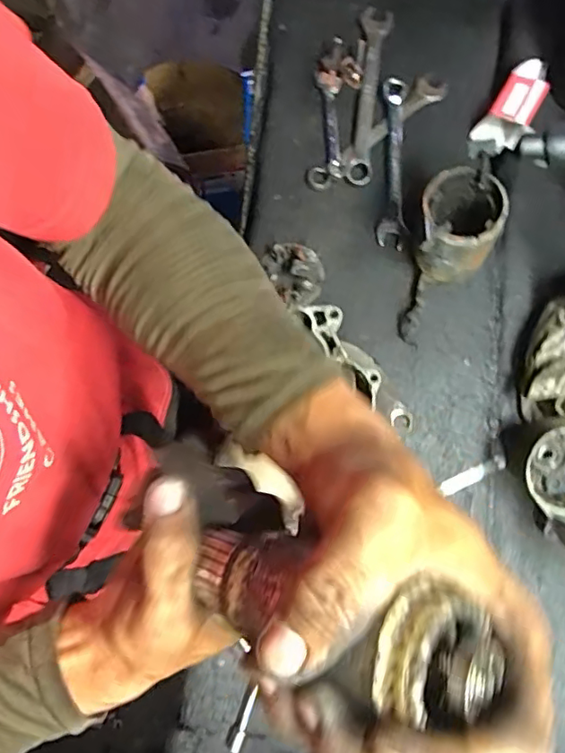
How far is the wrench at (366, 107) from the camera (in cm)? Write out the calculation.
Edge pixels: (376, 9), (351, 184)
Real size parallel to the image plane ≈ 20.7 cm
Apparent size = √((376 - 351)² + (184 - 9)²) = 177 px
Focal length ≈ 570 px
Distance = focal length × real size / apparent size = 570 × 20.7 / 177 = 66.7 cm
